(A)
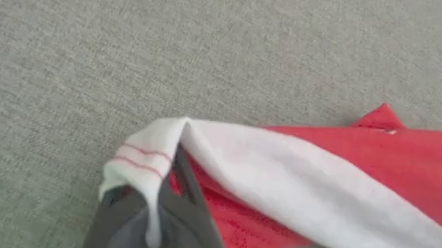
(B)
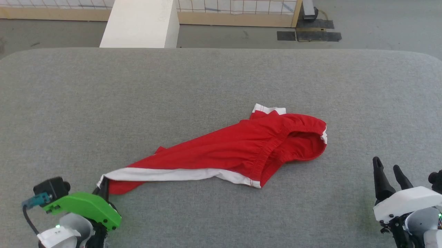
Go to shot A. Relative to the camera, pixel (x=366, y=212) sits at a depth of 6.3 in.
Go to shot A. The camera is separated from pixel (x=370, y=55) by 8.4 in.
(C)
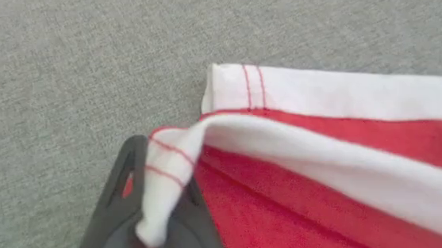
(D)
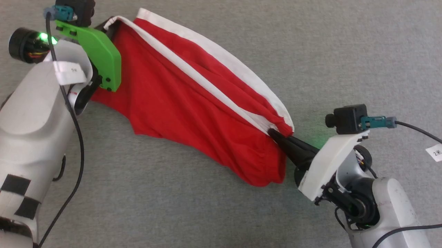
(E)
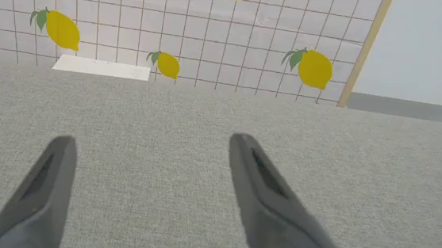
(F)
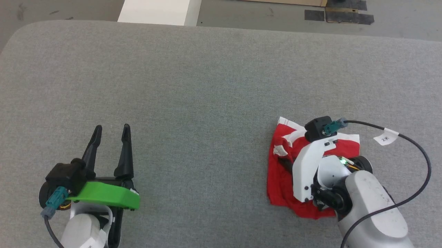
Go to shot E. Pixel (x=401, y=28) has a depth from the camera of 41.0 in.
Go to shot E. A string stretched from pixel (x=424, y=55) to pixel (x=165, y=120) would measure 37.1 in.
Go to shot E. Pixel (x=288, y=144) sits 13.5 in from the camera.
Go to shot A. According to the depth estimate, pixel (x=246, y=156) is 5.4 in from the camera.
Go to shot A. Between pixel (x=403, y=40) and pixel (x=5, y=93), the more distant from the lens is pixel (x=403, y=40).
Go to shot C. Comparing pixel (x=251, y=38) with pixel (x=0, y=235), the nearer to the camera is pixel (x=0, y=235).
